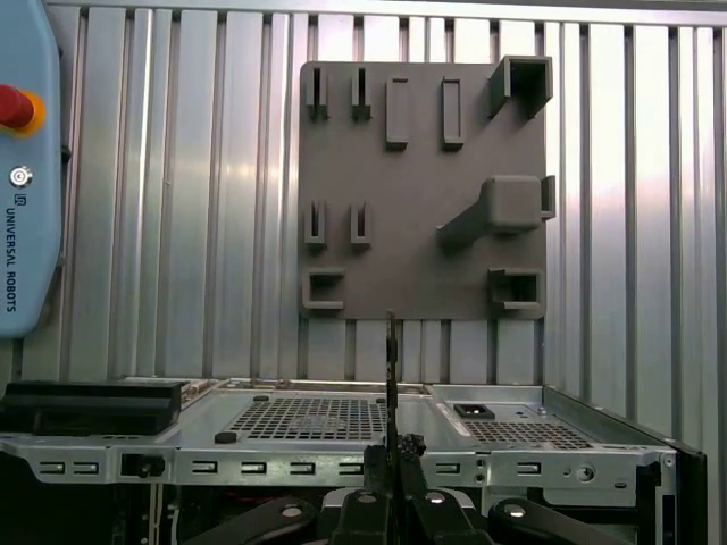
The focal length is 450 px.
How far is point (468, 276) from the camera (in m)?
0.373
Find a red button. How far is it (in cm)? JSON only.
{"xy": [16, 107], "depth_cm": 32.5}
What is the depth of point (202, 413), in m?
0.261
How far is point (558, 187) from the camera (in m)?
0.382
